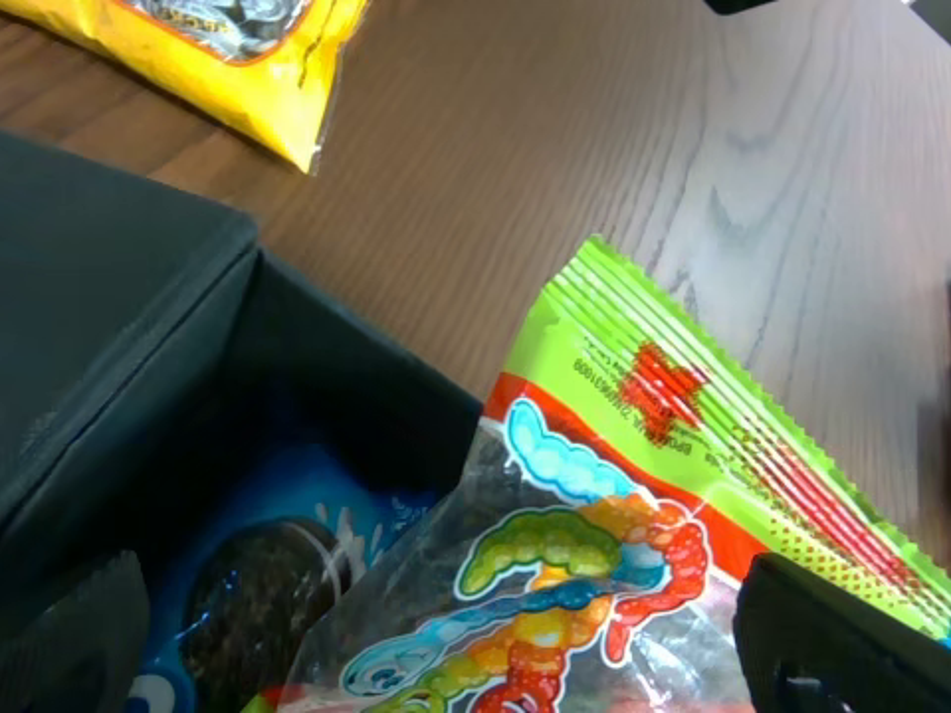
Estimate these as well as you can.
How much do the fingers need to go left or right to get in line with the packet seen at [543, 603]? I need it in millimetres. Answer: 19mm right
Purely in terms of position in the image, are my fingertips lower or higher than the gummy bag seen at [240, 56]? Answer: Lower
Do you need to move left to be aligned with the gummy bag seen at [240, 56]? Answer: Yes
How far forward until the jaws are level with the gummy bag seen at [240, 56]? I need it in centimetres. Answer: Roughly 15.9cm
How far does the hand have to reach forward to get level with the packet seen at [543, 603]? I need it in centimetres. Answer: Roughly 1.0cm
